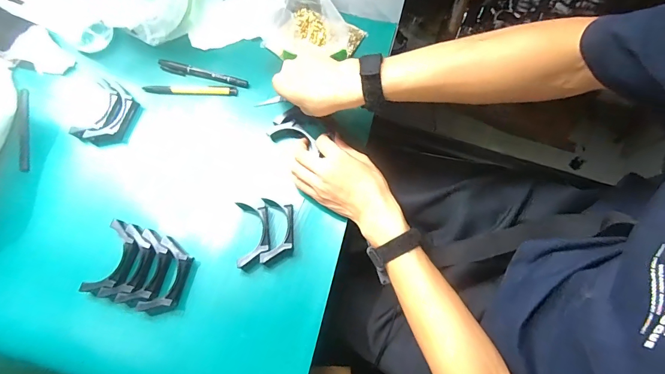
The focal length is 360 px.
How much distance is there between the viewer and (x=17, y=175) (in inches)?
19.71

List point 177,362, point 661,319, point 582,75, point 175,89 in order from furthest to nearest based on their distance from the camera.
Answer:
point 175,89 → point 177,362 → point 582,75 → point 661,319

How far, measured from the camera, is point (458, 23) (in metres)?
1.115

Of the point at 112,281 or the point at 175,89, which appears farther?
the point at 175,89

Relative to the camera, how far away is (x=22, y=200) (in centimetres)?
49.4

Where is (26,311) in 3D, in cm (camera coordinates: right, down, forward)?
(-38.1, 15.5, 44.6)

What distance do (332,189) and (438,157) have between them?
0.728 feet

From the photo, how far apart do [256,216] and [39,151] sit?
0.337 m

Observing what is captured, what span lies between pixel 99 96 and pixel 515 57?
55.7cm

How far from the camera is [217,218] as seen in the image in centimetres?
50.3

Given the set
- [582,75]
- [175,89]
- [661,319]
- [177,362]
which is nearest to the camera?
[661,319]

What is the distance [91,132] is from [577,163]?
1.163m

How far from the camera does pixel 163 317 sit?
0.448 m

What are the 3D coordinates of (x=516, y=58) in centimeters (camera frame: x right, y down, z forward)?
(17.2, -12.0, 33.6)

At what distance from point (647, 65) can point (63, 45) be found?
0.702 metres

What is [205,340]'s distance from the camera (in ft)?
1.454

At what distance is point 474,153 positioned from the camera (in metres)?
1.127

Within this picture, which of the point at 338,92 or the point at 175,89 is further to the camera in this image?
the point at 175,89

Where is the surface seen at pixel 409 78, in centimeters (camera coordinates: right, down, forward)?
(8.0, -11.2, 37.1)

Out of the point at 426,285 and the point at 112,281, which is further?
the point at 112,281

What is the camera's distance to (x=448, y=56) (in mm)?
362

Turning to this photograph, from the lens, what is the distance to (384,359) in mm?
533

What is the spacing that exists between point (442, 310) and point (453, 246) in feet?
0.455
